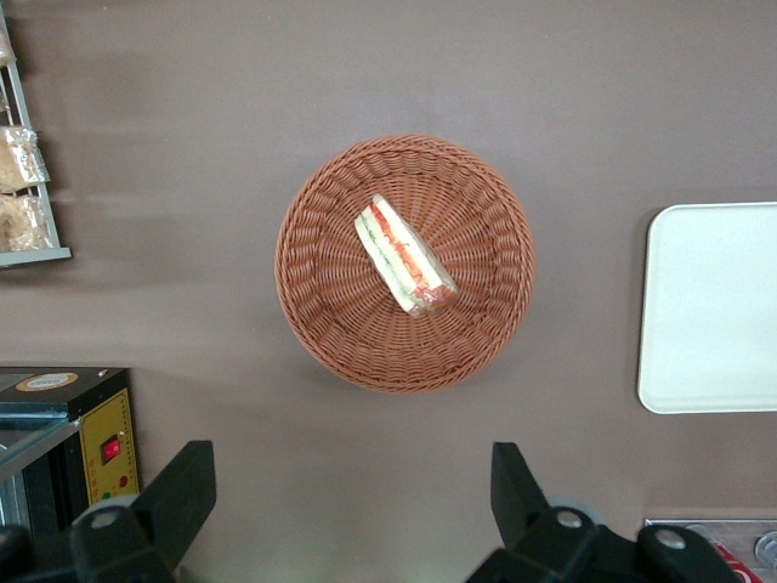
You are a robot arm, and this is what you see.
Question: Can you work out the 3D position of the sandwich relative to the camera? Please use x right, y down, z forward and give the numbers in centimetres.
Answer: (1.2, -4.2, 48.1)

